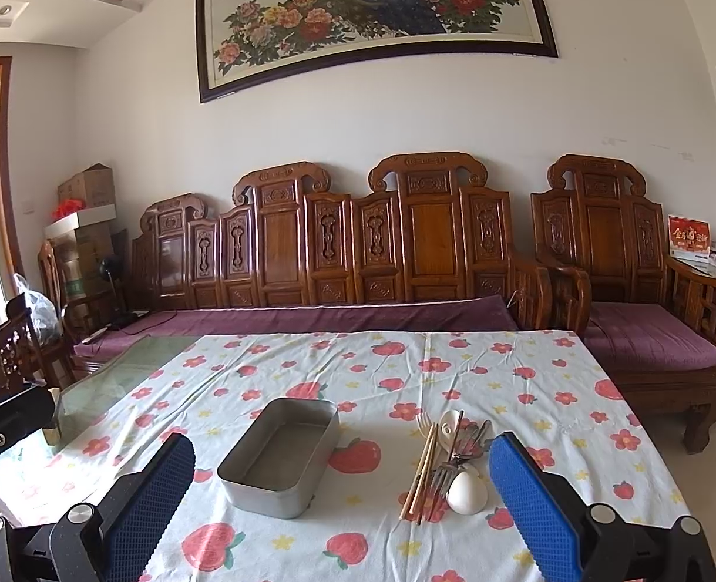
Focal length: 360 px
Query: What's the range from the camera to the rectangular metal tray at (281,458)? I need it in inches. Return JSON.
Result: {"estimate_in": 19.8}
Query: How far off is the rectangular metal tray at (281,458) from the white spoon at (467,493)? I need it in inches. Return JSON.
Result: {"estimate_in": 11.2}
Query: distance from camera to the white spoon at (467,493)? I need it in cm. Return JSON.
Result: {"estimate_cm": 37.7}
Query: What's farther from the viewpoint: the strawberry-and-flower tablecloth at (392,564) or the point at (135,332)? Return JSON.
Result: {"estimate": "point at (135,332)"}
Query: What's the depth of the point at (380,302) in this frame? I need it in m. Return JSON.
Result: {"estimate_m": 1.593}
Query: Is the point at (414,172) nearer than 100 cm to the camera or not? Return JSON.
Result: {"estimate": false}
